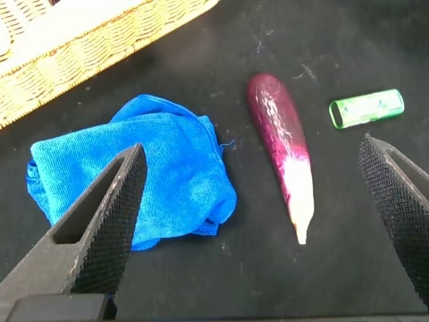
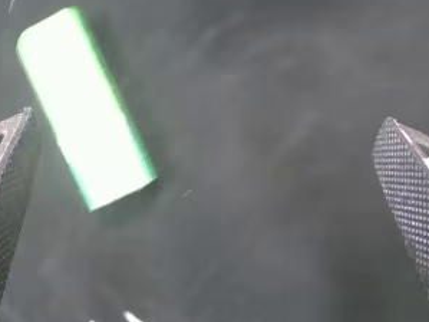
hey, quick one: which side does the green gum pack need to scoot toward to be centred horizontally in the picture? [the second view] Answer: right
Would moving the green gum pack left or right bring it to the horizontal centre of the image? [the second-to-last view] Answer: left
